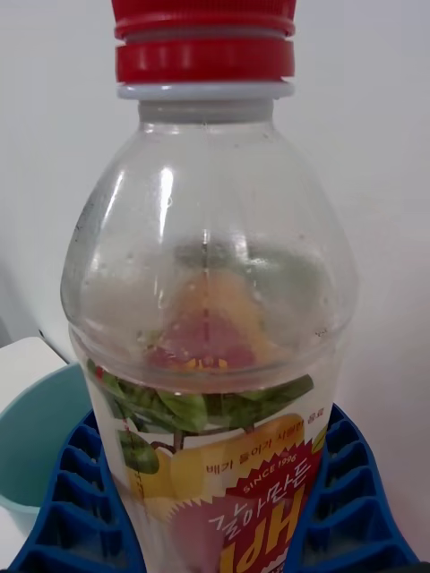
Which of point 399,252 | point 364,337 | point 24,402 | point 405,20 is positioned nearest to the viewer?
point 405,20

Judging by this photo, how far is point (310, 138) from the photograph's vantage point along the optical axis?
0.567 ft

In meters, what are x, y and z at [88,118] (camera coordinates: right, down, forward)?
(-0.111, -0.154, 0.314)

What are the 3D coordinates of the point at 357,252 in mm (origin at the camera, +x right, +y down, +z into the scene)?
(74, -19, 178)

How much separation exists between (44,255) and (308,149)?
498 millimetres

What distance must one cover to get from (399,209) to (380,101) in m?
0.05

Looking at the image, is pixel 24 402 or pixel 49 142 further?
pixel 49 142

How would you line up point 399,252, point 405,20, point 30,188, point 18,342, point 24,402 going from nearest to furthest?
1. point 405,20
2. point 399,252
3. point 24,402
4. point 30,188
5. point 18,342

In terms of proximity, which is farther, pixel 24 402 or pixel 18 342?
pixel 18 342

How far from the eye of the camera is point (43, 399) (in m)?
0.33

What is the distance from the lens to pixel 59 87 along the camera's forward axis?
12.99 inches

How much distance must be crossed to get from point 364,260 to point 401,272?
19 millimetres

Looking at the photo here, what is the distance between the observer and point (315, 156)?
175 mm

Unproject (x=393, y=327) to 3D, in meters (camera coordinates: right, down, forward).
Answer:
(0.093, 0.019, 0.179)

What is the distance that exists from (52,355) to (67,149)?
51.9 centimetres

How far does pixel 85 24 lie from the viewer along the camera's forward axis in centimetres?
26.7

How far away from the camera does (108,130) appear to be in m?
0.30

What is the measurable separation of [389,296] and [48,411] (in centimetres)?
31.2

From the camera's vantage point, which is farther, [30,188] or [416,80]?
[30,188]

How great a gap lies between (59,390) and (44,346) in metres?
0.50

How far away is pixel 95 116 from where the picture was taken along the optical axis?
0.999ft

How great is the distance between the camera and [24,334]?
0.93 m

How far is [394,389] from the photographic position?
7.58 inches
